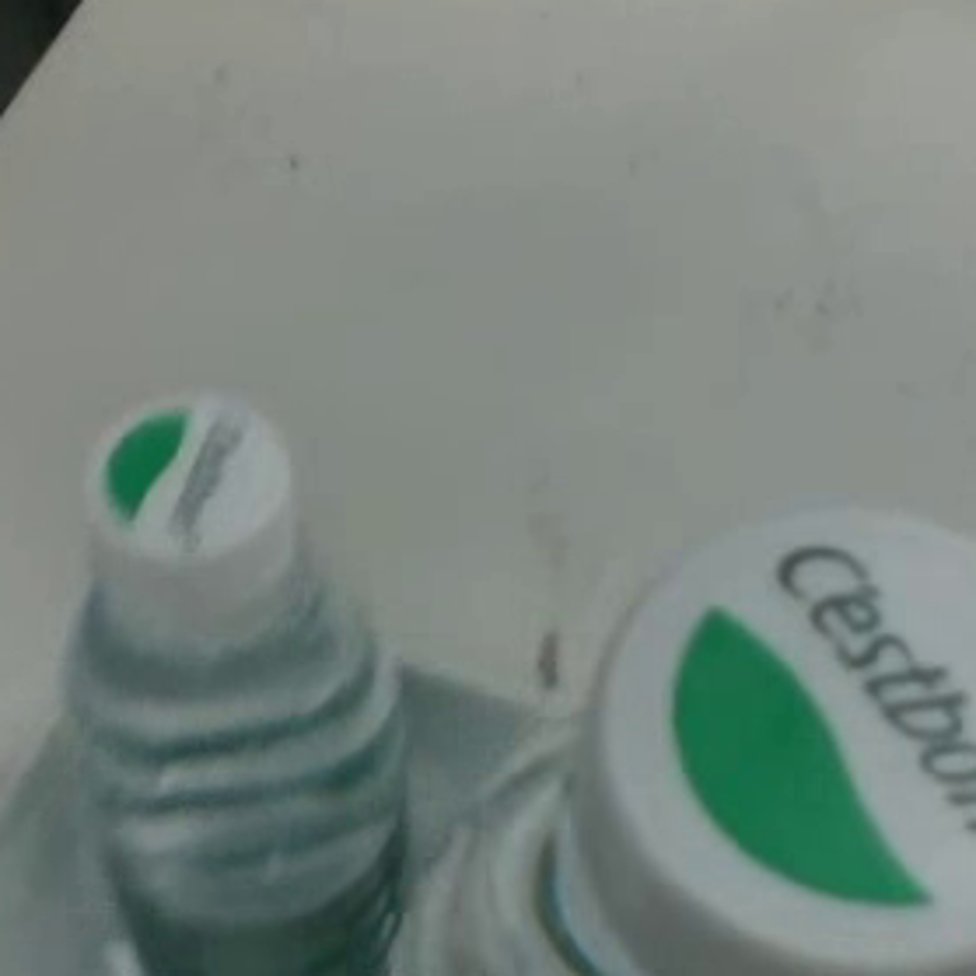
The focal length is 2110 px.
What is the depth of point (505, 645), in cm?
50.3
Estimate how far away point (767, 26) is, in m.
0.604
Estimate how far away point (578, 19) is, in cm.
61.0
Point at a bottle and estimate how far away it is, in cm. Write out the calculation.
Pixel: (232, 697)
Endpoints: (78, 751), (395, 694)
Size in pixels = sqrt((395 - 78)^2 + (751 - 694)^2) = 322 px
Physical size ≈ 5.5 cm
Distance from the camera = focal length * physical size / size in pixels = 2110 * 5.5 / 322 = 36.0 cm
